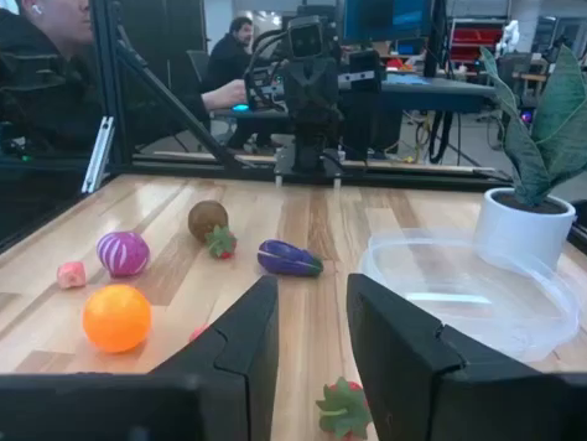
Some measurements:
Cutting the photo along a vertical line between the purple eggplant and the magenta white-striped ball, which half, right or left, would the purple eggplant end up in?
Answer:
right
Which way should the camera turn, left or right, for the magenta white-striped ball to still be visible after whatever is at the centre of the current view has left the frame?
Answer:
left
